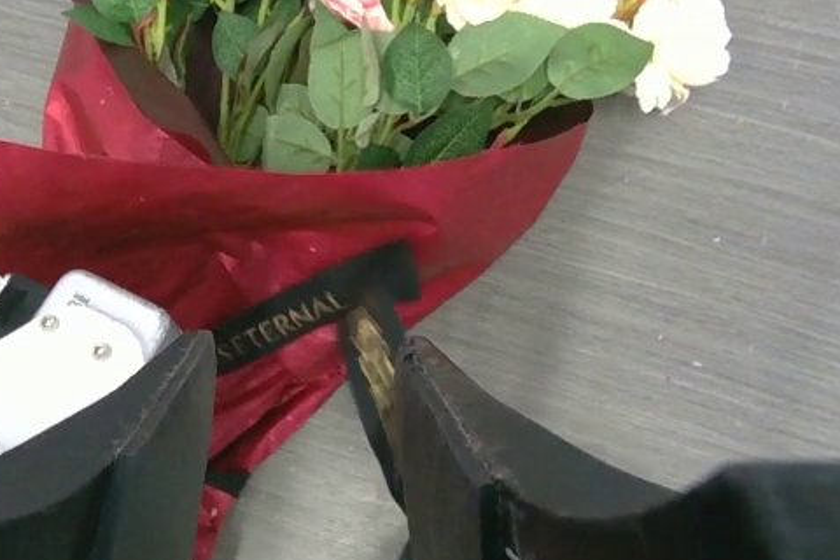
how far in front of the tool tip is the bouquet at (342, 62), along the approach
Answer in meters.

0.163

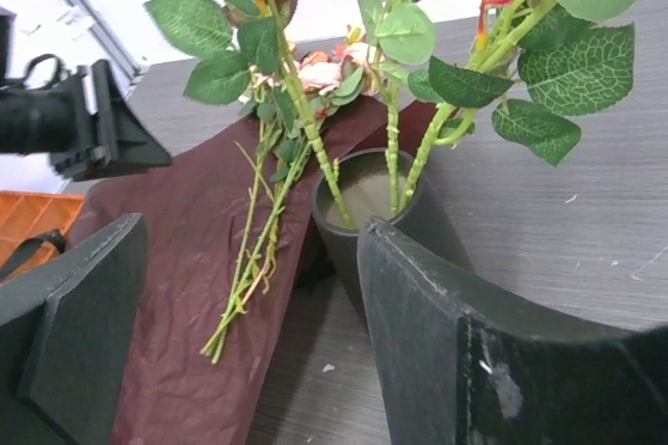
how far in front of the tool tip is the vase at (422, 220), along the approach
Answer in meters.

0.081

